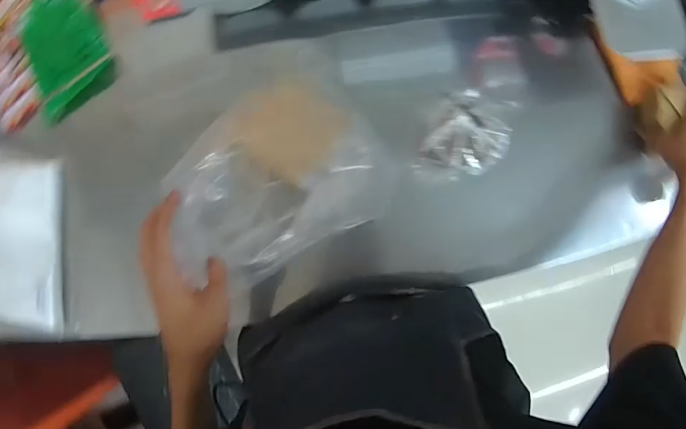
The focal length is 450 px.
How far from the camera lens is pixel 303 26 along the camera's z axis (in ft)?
2.11

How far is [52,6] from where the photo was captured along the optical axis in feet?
1.76

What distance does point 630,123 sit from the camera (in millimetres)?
587

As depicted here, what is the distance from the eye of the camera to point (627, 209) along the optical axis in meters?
0.61

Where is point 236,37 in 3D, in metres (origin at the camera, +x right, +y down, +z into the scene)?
(-0.170, -0.280, 0.654)

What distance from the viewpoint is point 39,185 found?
527mm

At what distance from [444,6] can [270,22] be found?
27.9cm

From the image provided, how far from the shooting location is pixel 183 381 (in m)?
0.35

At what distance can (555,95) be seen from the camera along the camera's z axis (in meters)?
0.70

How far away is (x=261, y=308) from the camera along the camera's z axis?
2.515 feet

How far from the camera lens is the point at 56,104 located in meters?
0.57

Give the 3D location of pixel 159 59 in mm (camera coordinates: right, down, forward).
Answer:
(-457, -376, 991)

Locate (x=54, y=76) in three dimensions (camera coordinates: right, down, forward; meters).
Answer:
(-0.446, -0.201, 0.556)
